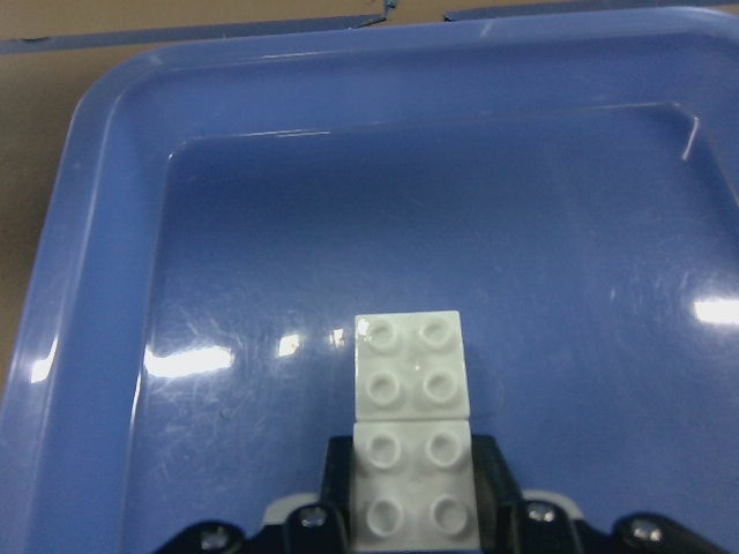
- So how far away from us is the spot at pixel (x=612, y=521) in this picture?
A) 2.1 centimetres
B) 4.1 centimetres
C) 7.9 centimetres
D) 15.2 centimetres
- D
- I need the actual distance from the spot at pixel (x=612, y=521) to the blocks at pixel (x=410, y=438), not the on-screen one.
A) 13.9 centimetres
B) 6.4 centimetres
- B
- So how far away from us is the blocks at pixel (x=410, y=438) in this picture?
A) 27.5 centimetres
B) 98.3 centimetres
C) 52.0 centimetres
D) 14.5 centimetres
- D
